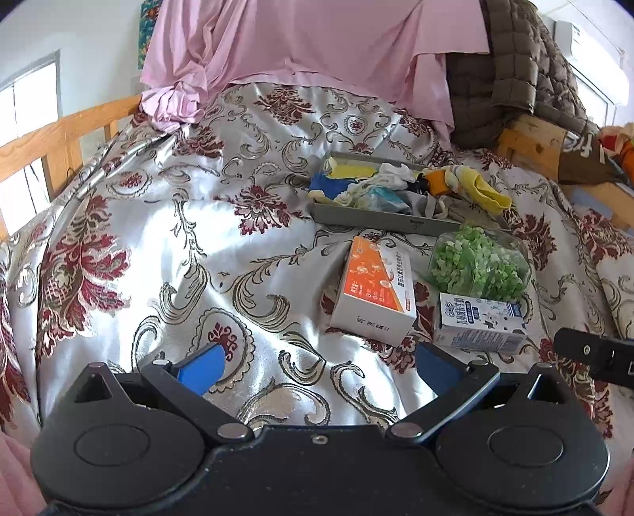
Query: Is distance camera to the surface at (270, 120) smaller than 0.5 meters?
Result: no
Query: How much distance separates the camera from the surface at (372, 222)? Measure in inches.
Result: around 18.0 inches
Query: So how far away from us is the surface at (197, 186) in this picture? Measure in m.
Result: around 0.412 meters
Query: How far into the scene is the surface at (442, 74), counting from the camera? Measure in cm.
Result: around 71.5 centimeters
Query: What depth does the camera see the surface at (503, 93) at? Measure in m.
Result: around 0.600 meters
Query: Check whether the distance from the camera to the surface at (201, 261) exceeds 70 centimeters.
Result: no
